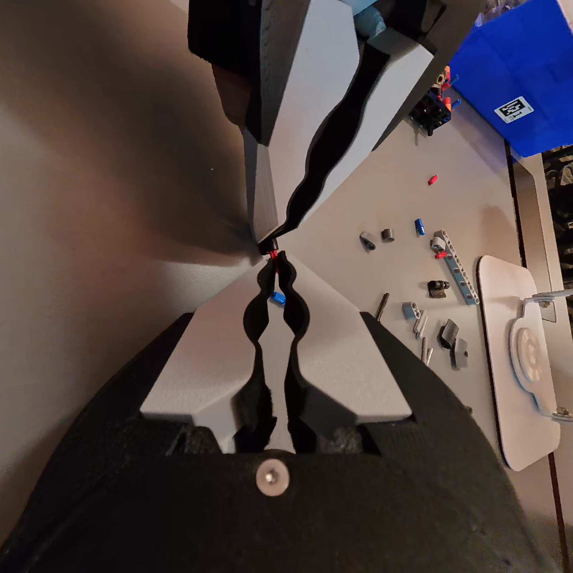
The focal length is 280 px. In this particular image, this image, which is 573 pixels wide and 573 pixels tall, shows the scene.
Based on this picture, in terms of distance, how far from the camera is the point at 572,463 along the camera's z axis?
39.9 cm

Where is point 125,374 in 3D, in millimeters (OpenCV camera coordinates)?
(-41, 22, 71)

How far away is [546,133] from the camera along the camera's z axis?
42.7cm

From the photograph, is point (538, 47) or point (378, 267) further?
point (538, 47)

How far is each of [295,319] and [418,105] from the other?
0.289m

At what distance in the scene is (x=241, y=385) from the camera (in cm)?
6.9

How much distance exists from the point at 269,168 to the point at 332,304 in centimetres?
5.6

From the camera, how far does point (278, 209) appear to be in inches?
4.98

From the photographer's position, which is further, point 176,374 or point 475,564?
point 176,374

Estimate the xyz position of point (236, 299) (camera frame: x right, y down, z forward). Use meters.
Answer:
(-0.018, 0.004, 0.098)

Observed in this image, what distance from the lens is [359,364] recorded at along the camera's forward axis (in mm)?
77

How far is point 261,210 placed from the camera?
12.9cm

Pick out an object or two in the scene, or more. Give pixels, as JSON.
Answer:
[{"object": "thin red plastic pin", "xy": [274, 256]}]

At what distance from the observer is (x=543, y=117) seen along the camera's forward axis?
399 millimetres

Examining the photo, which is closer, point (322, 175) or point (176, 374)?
point (176, 374)

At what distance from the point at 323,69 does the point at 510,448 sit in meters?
0.378

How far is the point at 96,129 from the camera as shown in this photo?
0.412 feet

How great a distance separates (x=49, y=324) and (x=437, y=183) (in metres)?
0.343
